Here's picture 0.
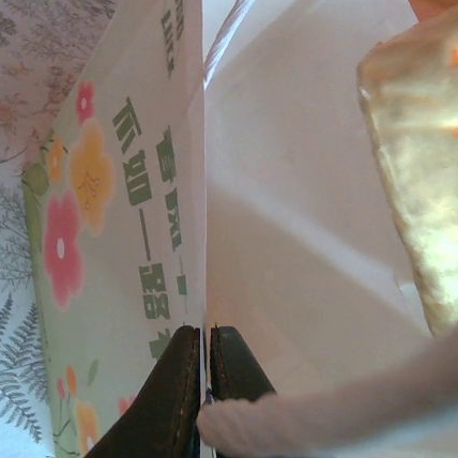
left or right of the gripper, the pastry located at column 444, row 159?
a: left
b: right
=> b
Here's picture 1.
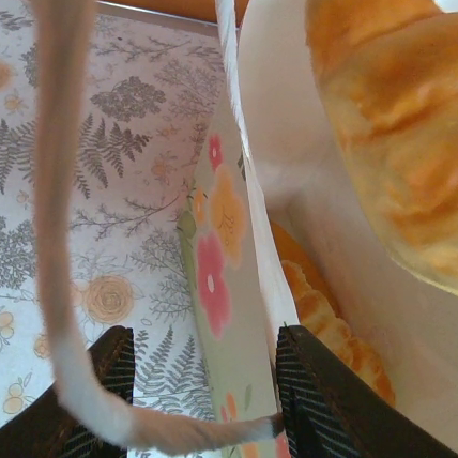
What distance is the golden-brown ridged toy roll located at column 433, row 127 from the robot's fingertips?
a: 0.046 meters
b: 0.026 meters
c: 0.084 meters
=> c
